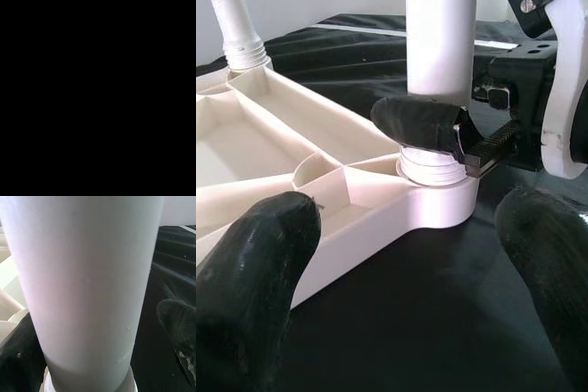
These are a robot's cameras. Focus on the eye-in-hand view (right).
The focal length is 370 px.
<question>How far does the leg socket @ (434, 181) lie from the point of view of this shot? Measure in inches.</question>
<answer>8.2 in</answer>
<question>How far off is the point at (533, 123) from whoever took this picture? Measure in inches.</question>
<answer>6.8 in</answer>
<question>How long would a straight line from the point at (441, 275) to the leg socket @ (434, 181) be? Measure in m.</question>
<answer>0.054 m</answer>
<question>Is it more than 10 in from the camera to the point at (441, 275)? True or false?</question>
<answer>false</answer>
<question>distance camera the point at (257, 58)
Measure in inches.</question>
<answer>15.3 in</answer>
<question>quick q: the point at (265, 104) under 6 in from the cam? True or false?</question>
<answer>false</answer>
